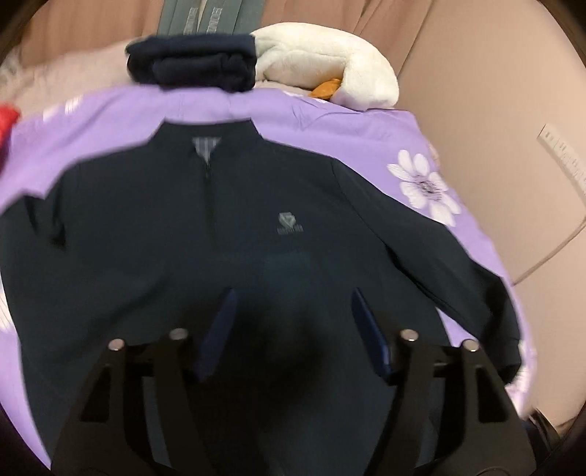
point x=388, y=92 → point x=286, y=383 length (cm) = 71.3
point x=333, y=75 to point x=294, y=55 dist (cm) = 11.8
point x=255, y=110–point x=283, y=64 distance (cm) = 19.5
